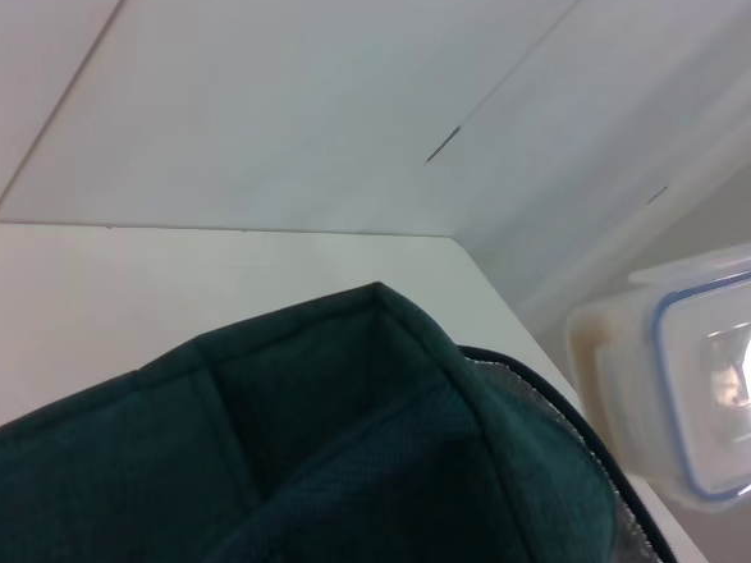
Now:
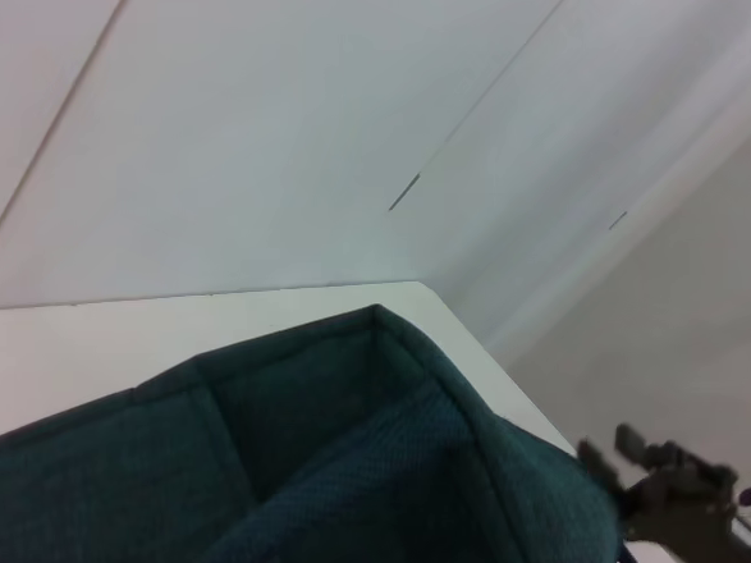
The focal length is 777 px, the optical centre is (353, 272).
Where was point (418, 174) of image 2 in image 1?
[460, 125]
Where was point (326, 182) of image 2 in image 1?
[367, 124]
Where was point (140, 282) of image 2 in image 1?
[174, 211]
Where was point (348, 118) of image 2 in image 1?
[394, 57]
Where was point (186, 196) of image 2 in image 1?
[225, 125]
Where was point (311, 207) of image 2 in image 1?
[349, 150]
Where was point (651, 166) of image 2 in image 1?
[697, 140]
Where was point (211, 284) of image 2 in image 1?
[244, 221]
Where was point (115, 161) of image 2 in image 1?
[158, 81]
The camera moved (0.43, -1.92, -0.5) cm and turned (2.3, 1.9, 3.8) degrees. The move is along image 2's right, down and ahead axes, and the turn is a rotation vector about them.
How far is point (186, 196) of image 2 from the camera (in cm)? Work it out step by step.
Same point in image 1: (225, 125)
Lens distortion: small
Corrected for the turn = (225, 125) rotated by (-2.3, -1.9, -3.8) degrees = (191, 166)
Parallax in y = 166 − 196 = -30 px
Pixels from centre = 166 − 272 = -106 px
Depth = (focal length × move down − pixels from centre × move ahead) / parallax = (777 × (-1.92) − (-106) × (-0.5)) / (-30) = (-1491.84 − 53) / (-30) = -1544.84 / (-30) = 51.5 cm
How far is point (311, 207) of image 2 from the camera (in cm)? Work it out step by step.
Same point in image 1: (349, 150)
Lens distortion: small
Corrected for the turn = (349, 150) rotated by (-2.3, -1.9, -3.8) degrees = (316, 183)
Parallax in y = 183 − 207 = -24 px
Pixels from centre = 183 − 272 = -89 px
Depth = (focal length × move down − pixels from centre × move ahead) / parallax = (777 × (-1.92) − (-89) × (-0.5)) / (-24) = (-1491.84 − 44.5) / (-24) = -1536.34 / (-24) = 64.0 cm
